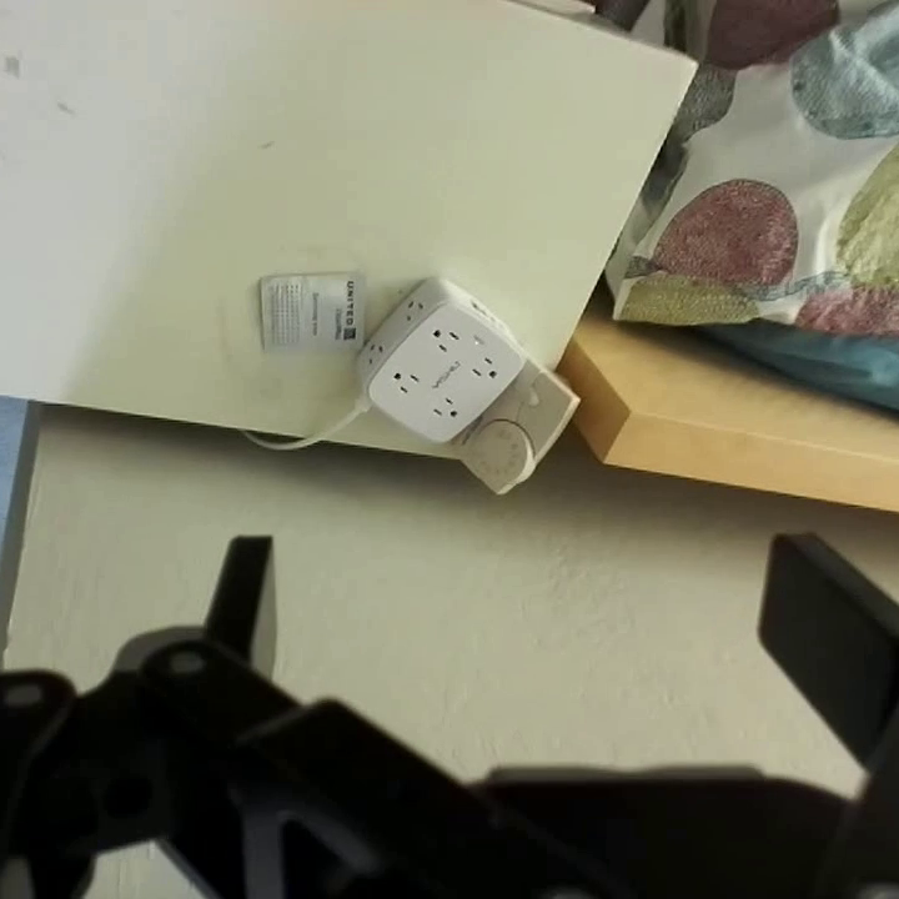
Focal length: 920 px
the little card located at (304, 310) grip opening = 7.8 centimeters.
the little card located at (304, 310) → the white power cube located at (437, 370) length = 11.4 centimeters.
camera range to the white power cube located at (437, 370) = 71.4 centimeters.
